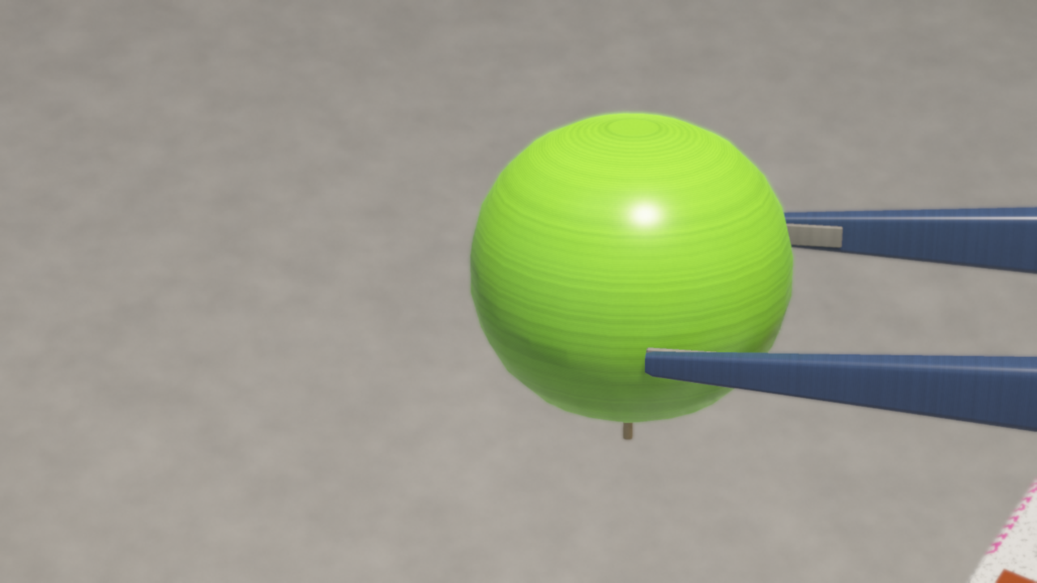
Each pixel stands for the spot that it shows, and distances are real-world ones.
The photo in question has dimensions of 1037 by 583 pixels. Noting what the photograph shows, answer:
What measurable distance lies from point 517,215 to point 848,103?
7.739ft

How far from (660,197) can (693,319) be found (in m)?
0.028

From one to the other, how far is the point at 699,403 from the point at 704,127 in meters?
2.262

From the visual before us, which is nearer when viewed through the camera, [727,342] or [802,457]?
[727,342]

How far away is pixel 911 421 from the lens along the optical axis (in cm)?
229.6

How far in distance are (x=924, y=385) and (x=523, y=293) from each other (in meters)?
0.090

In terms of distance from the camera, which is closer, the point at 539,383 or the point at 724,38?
the point at 539,383

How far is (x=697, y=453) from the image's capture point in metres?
2.244

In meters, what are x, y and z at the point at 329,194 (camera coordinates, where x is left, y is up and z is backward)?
(0.221, 0.113, -2.605)

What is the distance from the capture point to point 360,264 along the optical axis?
98.14 inches

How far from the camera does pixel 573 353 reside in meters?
0.496

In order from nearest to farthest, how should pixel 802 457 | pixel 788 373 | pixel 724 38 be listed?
pixel 788 373, pixel 802 457, pixel 724 38

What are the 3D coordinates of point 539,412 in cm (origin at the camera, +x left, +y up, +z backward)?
(-2.2, -12.4, -228.9)

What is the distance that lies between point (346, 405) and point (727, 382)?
5.972 feet

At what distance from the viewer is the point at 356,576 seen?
208.2 cm

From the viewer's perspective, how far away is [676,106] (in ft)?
9.161

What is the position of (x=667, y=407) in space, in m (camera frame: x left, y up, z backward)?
(-0.034, -0.026, -0.506)

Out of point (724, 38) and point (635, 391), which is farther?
point (724, 38)

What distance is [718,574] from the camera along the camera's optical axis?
6.891ft

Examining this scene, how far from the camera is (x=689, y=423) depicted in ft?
7.486

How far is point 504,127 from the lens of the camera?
273.9cm

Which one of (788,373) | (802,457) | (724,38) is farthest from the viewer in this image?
(724,38)

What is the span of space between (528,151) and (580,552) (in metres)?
1.629
